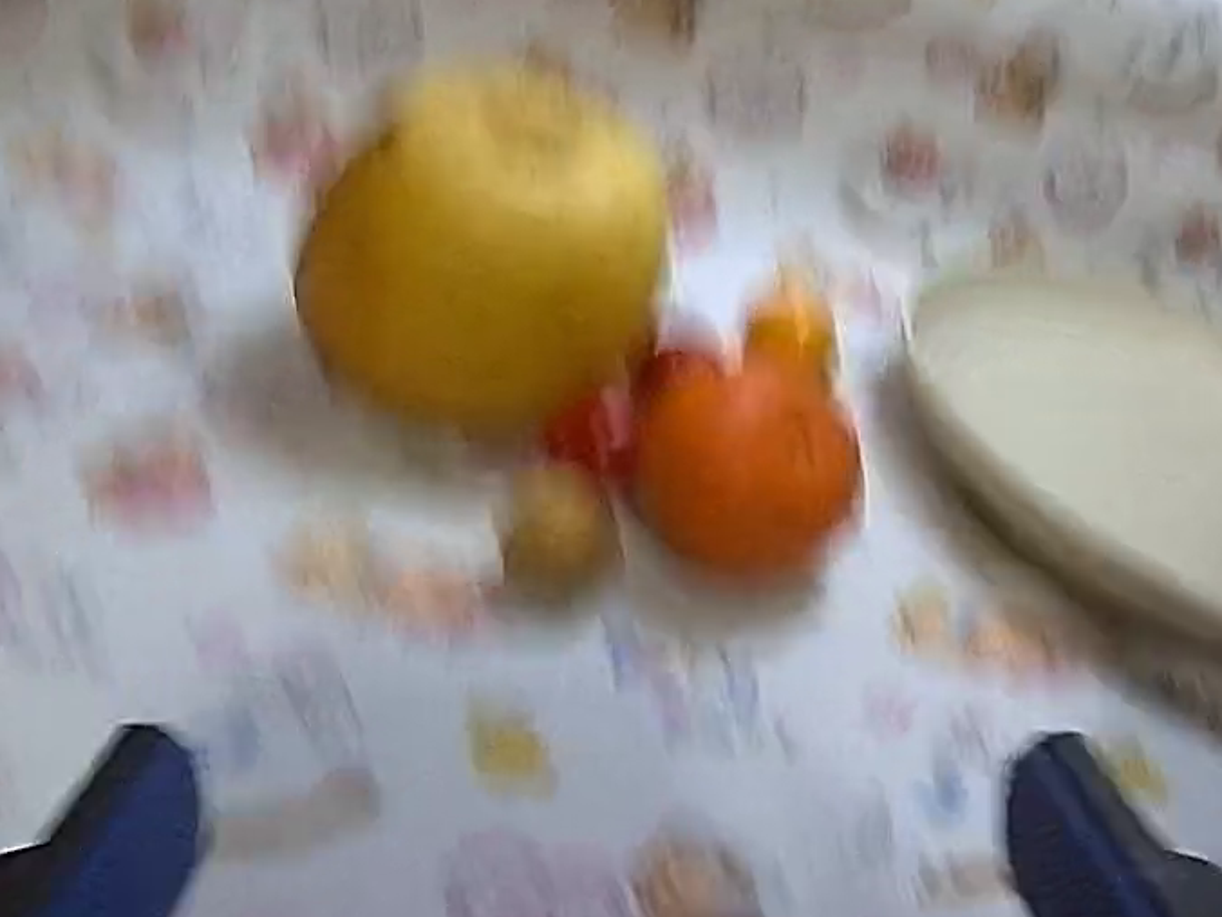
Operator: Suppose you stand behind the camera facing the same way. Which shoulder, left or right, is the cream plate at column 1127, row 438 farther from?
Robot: Left
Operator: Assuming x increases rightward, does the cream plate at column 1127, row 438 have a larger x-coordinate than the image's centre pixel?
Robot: Yes
